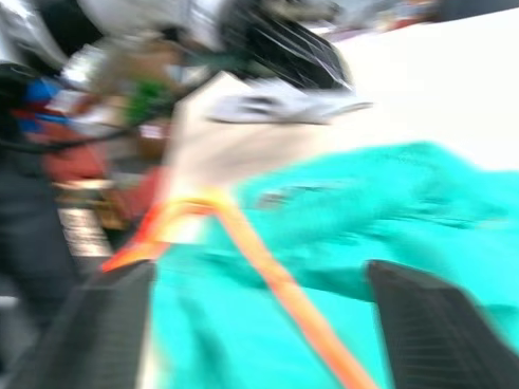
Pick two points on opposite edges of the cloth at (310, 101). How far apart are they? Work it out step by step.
Physical span: about 18.6 cm
Edge pixels: (219, 100), (369, 103)
Span in pixels = sqrt((369 - 219)^2 + (103 - 100)^2) = 150 px
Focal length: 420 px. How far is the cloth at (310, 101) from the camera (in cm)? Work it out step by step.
Depth = focal length * physical span / span in pixels = 420 * 18.6 / 150 = 52.1 cm
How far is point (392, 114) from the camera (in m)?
0.447
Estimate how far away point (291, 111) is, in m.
0.481
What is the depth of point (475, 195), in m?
0.242
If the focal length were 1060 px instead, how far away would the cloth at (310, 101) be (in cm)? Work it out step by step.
Depth = focal length * physical span / span in pixels = 1060 * 18.6 / 150 = 131.4 cm
